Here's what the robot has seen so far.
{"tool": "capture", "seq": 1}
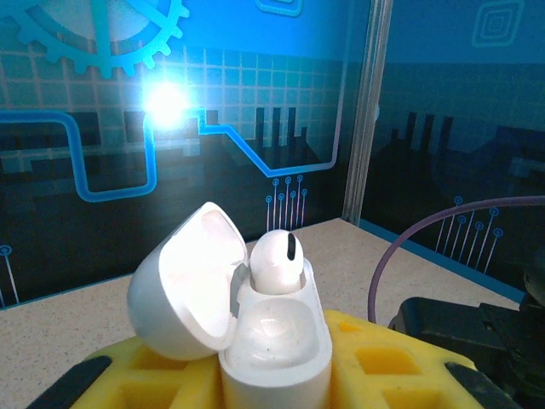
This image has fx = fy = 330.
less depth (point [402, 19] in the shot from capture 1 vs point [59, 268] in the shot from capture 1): point [59, 268] in the shot from capture 1
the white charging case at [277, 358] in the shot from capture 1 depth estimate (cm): 6.0
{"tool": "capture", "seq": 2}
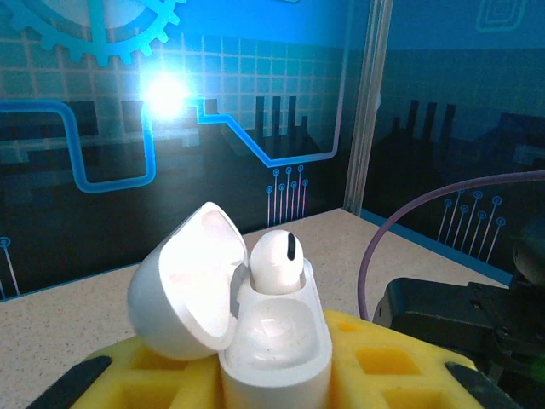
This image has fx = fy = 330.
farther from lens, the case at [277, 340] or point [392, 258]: point [392, 258]
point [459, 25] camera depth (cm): 65.1
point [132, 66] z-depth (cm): 53.5
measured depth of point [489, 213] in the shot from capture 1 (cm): 66.9
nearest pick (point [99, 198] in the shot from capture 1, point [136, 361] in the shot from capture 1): point [136, 361] in the shot from capture 1
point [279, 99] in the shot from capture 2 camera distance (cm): 71.8
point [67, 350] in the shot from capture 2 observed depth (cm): 42.6
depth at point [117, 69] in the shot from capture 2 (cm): 52.5
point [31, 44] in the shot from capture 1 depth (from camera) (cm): 45.7
